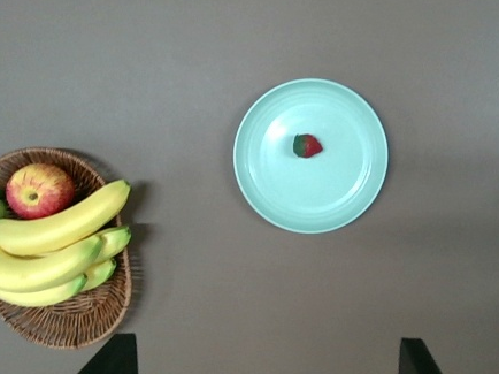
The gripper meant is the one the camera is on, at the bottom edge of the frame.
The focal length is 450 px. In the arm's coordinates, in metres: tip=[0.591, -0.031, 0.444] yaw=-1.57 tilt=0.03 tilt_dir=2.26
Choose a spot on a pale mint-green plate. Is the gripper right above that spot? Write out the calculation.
Pale mint-green plate: pixel (314, 195)
Where the gripper would land: (297, 205)
Gap right in the picture ≈ 0.023 m
Gap up in the picture ≈ 0.015 m
Picture right, in the arm's axes = (cos(yaw), sin(yaw)) = (cos(-1.57), sin(-1.57)) = (0.001, -1.000)
Picture up, in the arm's axes = (-sin(yaw), cos(yaw)) = (1.000, 0.001)
Move = gap right × picture right + gap up × picture up = 0.023 × (0.001, -1.000) + 0.015 × (1.000, 0.001) = (0.015, -0.023) m
Target = tip + move = (0.591, -0.031) + (0.015, -0.023) = (0.606, -0.054) m
Length of the move = √(0.015² + (-0.023)²) = 0.027 m
Lined up (within 0.02 m)? 0.027 ≥ 0.02, so no
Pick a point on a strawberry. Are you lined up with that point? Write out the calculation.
Strawberry: pixel (307, 146)
Where the gripper would land: (297, 205)
Gap right in the picture ≈ 0.014 m
Gap up in the picture ≈ 0.079 m
Picture right, in the arm's axes = (cos(yaw), sin(yaw)) = (cos(-1.57), sin(-1.57)) = (0.001, -1.000)
Picture up, in the arm's axes = (-sin(yaw), cos(yaw)) = (1.000, 0.001)
Move = gap right × picture right + gap up × picture up = 0.014 × (0.001, -1.000) + 0.079 × (1.000, 0.001) = (0.079, -0.014) m
Target = tip + move = (0.591, -0.031) + (0.079, -0.014) = (0.670, -0.045) m
Length of the move = √(0.079² + (-0.014)²) = 0.080 m
Lined up (within 0.02 m)? 0.080 ≥ 0.02, so no
